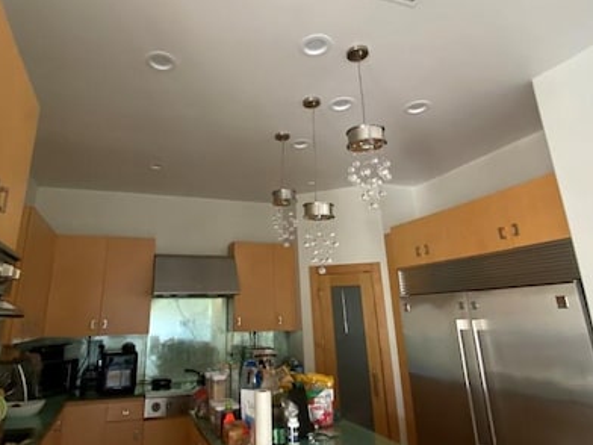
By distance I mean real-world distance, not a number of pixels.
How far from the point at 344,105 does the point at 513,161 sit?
1685 mm

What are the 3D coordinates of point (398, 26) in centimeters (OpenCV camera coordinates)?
(47, -93, 185)

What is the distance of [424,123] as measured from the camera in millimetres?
2897

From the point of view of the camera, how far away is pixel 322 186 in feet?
13.5

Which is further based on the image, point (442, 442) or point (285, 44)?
point (442, 442)

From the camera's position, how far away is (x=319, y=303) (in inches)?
163

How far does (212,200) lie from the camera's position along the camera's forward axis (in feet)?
14.6

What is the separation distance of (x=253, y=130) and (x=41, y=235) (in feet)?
6.00

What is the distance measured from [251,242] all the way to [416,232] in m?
1.71

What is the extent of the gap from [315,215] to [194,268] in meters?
1.99

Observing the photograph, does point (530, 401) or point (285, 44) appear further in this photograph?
point (530, 401)

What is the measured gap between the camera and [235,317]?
396 centimetres

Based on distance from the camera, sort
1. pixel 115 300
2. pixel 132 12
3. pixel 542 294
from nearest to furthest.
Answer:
pixel 132 12, pixel 542 294, pixel 115 300

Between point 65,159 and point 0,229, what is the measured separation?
7.60ft

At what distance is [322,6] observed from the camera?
5.51ft

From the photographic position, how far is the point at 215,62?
6.57 feet

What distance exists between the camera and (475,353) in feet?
9.58

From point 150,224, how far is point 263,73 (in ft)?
8.62

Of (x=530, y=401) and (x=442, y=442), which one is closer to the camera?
(x=530, y=401)

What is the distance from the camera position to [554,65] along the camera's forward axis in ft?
7.53

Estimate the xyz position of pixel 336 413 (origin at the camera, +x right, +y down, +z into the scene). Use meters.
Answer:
(0.23, 1.21, 2.69)

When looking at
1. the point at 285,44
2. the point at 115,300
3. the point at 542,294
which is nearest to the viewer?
the point at 285,44

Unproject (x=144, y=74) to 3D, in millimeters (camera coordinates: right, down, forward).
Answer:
(-852, -825, 2052)
